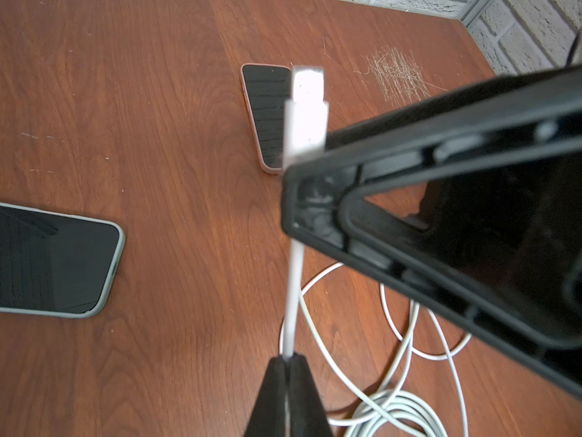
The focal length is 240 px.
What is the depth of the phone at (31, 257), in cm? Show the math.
Real size ≈ 7.7 cm
Opposite edges: (28, 313), (35, 209)
Apparent size = sqrt((35 - 28)^2 + (313 - 209)^2) = 104 px
Distance = focal length * real size / apparent size = 240 * 7.7 / 104 = 17.8 cm
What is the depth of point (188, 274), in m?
0.221
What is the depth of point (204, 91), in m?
0.292
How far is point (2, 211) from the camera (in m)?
0.191
